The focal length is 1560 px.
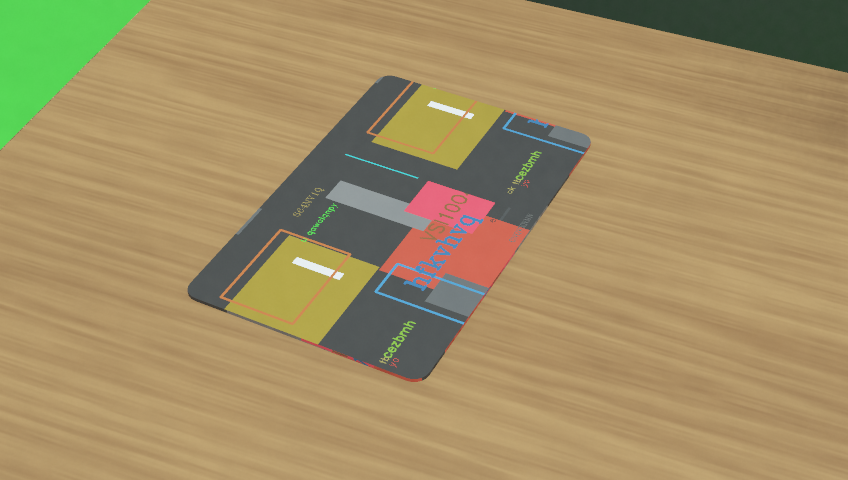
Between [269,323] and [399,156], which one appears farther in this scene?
[399,156]

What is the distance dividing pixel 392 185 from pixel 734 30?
235 millimetres

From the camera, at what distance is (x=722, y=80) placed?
1.217ft

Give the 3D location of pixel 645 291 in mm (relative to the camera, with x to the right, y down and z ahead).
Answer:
(45, 10, 316)

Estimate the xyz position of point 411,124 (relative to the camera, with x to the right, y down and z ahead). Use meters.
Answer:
(-0.003, -0.026, 0.355)

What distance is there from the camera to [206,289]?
31.4 cm

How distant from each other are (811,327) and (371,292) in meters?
0.087

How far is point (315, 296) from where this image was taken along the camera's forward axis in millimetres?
312

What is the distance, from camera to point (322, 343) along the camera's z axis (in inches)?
11.90

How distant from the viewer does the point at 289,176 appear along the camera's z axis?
1.119ft

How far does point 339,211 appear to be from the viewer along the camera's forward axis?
0.332m

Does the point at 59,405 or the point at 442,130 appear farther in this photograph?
the point at 442,130

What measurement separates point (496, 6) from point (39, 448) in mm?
172

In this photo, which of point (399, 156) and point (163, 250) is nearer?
point (163, 250)

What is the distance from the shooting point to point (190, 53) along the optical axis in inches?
14.86

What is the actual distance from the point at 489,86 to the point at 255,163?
0.198 ft

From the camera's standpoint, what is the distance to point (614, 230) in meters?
0.330

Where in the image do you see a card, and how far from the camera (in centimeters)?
(393, 226), 32.9 centimeters
